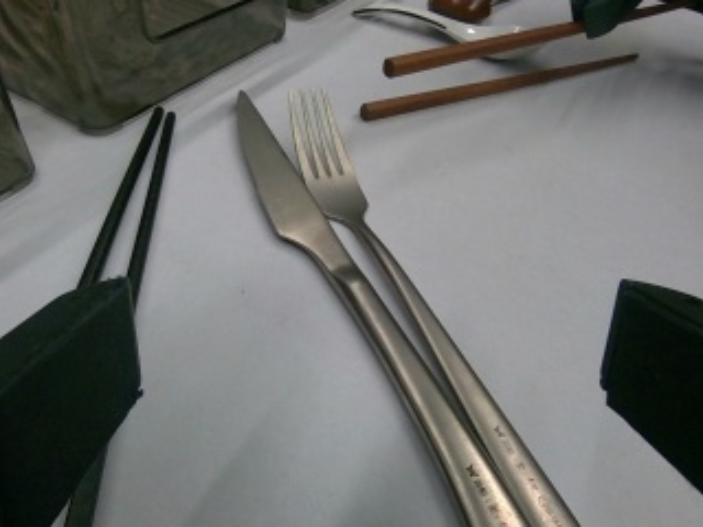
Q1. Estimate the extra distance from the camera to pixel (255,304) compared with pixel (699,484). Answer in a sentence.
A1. The front-to-back separation from pixel (699,484) back to pixel (255,304) is 9.0 centimeters.

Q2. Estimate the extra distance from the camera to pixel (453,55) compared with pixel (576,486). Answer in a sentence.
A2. The front-to-back separation from pixel (576,486) back to pixel (453,55) is 9.4 centimeters.

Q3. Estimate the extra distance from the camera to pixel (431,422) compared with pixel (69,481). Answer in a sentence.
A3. The front-to-back separation from pixel (69,481) back to pixel (431,422) is 7.6 centimeters.

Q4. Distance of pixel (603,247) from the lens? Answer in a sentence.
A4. Pixel (603,247) has a depth from the camera of 21.5 centimeters.

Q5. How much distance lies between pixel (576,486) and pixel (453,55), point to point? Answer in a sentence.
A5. The distance from pixel (576,486) to pixel (453,55) is 19.0 centimeters.

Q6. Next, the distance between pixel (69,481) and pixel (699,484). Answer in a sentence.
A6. Measured point to point, pixel (69,481) and pixel (699,484) are 9.1 centimeters apart.

